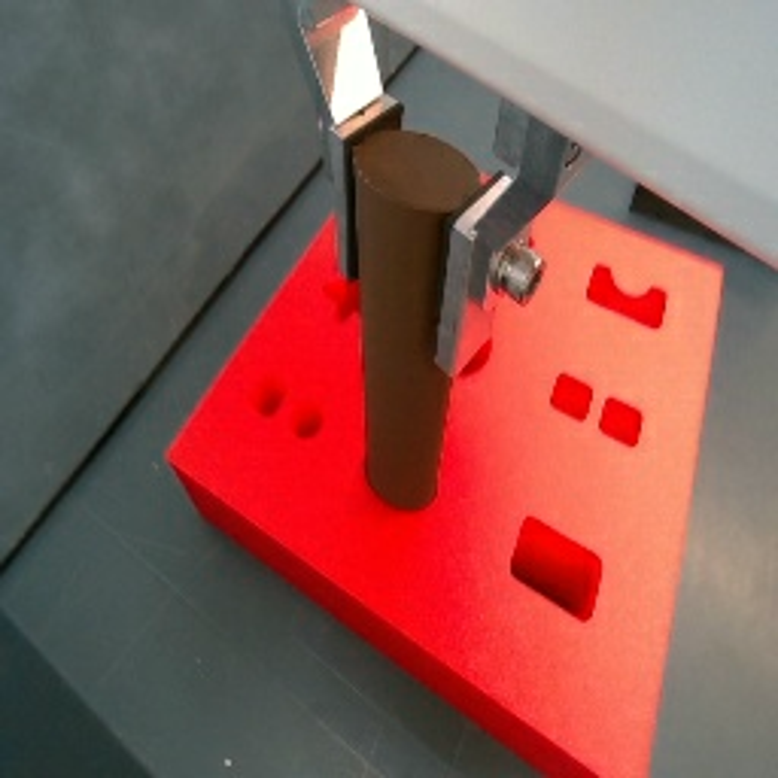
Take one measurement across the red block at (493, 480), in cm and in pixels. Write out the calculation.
Physical size ≈ 24.1 cm
Edges: (184, 430), (685, 511)
Size in pixels = √((685 - 184)² + (511 - 430)²) = 508 px
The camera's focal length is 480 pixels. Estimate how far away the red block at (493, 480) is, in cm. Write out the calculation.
Distance = focal length · physical size / size in pixels = 480 · 24.1 / 508 = 22.8 cm
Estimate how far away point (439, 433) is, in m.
0.19
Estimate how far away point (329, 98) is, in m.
0.13
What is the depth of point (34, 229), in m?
0.28
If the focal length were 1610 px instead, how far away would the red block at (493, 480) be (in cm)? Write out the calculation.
Distance = focal length · physical size / size in pixels = 1610 · 24.1 / 508 = 76.4 cm
